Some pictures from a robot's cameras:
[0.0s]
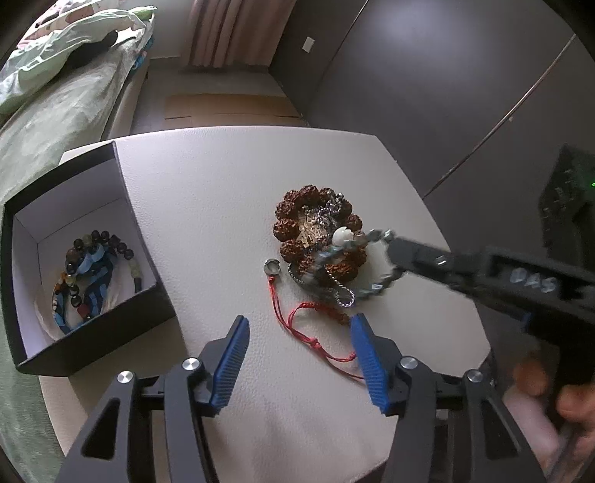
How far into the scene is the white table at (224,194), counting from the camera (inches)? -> 7.8in.
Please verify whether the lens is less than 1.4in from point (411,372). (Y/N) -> N.
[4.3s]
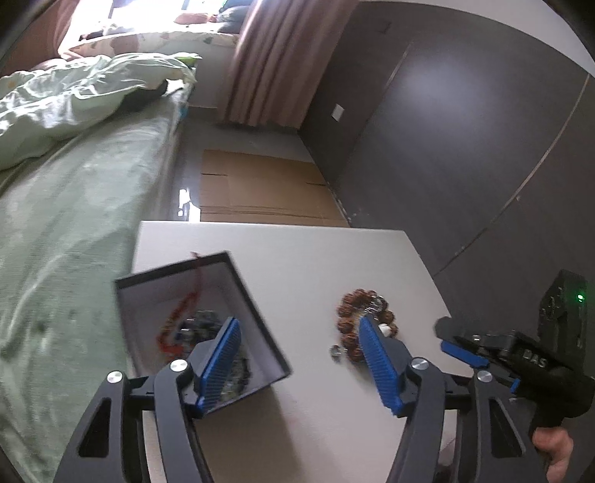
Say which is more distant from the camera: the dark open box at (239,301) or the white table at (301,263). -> The white table.
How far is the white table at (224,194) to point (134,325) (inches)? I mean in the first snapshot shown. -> 5.2in.
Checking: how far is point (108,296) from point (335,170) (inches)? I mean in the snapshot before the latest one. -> 10.0in.
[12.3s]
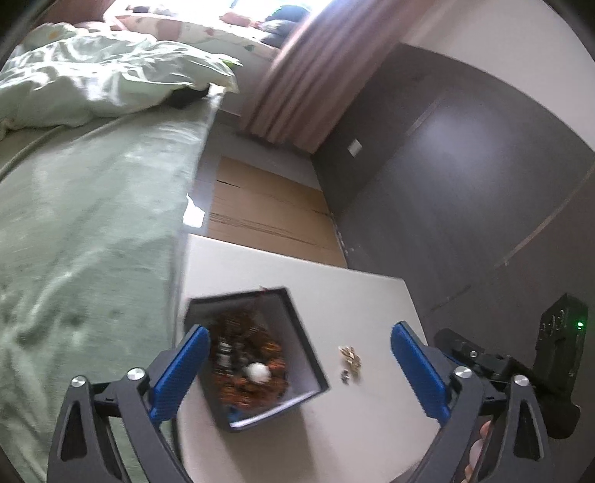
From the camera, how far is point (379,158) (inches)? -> 45.2in.
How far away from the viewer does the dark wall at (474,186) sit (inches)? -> 26.3in.
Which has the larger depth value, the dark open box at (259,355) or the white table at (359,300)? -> The white table.
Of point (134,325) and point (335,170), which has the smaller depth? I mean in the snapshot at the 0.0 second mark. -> Point (134,325).
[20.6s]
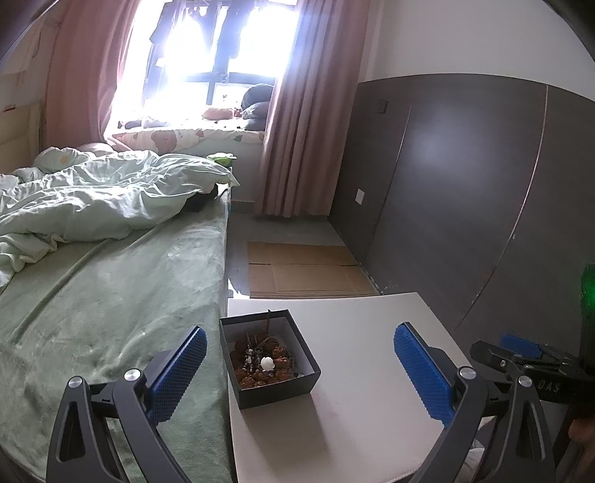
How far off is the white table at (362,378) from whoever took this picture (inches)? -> 12.4in.
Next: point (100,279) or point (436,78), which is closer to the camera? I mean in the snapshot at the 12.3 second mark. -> Point (100,279).
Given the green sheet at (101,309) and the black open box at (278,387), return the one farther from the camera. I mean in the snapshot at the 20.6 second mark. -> The green sheet.
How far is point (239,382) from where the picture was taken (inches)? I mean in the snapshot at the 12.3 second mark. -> 7.0in.
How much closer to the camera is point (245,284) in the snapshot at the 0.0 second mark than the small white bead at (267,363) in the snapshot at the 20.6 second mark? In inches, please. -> 4.0in.
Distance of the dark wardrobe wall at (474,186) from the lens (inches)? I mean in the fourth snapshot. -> 26.5in.
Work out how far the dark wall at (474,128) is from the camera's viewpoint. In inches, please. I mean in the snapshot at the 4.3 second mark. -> 21.0in.
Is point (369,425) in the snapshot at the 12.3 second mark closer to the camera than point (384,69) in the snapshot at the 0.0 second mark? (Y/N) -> Y.
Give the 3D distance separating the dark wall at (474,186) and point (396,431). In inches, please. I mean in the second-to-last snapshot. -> 32.1in.
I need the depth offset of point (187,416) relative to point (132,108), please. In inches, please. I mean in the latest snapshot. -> -62.6in.
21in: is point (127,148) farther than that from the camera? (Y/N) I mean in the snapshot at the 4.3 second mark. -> N.
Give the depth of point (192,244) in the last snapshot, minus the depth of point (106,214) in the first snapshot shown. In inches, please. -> 16.9in.
